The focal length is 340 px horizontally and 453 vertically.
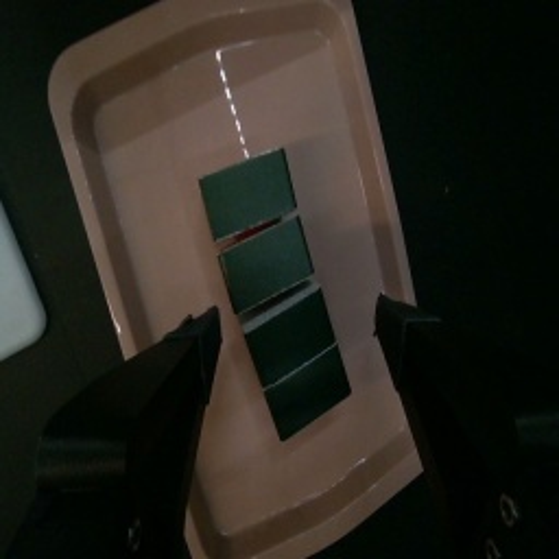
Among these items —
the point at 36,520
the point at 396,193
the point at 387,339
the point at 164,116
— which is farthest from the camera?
the point at 396,193

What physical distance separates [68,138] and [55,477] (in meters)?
0.123

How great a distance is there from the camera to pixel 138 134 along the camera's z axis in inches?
6.48

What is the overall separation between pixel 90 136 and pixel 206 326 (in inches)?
3.74

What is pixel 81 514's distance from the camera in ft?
0.223

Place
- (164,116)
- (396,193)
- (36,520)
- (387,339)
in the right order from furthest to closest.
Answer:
(396,193) > (164,116) > (387,339) > (36,520)

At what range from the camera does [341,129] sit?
0.610ft

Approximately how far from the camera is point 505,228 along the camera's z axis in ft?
0.707

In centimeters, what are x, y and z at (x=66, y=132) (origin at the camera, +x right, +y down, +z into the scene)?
(-9.6, -5.0, 15.1)

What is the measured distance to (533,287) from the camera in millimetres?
224

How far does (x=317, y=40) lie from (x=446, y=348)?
14.0cm

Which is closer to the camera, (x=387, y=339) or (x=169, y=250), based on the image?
(x=387, y=339)

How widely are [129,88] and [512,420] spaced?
0.577 ft

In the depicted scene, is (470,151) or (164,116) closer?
(164,116)

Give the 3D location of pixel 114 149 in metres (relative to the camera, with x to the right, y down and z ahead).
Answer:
(-0.080, -0.047, 0.163)

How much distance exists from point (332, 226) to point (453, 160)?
83mm

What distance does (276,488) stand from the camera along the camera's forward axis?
19.1 centimetres

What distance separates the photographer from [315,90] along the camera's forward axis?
181 mm

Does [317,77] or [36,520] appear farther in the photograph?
[317,77]

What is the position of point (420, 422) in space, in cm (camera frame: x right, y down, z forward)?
(4.6, 3.6, 11.3)

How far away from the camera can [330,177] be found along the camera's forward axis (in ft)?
0.612

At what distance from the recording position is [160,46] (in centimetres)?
15.9

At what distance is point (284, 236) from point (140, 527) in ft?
0.325
